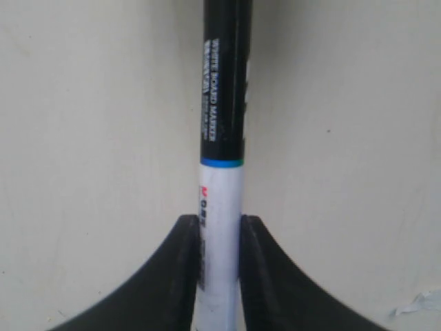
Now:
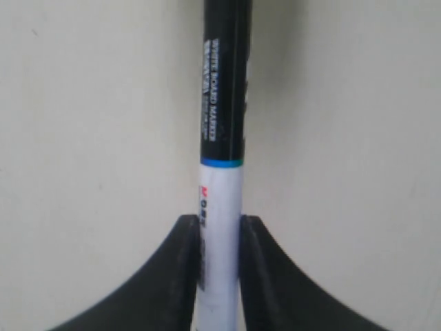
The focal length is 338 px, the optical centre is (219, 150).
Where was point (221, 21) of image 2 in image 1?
moved
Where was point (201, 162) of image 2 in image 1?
moved
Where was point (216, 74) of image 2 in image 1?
moved
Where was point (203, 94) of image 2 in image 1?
moved
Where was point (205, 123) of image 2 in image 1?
moved
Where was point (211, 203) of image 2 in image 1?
moved
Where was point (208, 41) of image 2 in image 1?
moved
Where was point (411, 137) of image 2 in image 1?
out of view
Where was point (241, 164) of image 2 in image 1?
moved
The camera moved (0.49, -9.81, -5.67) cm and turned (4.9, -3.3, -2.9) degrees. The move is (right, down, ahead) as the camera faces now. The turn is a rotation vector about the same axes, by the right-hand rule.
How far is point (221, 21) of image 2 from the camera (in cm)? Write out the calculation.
Same point in image 1: it moved, so can't triangulate
Estimated depth ≈ 9.7 cm
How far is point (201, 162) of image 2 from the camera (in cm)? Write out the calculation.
Same point in image 1: it moved, so can't triangulate
Estimated depth ≈ 11.1 cm
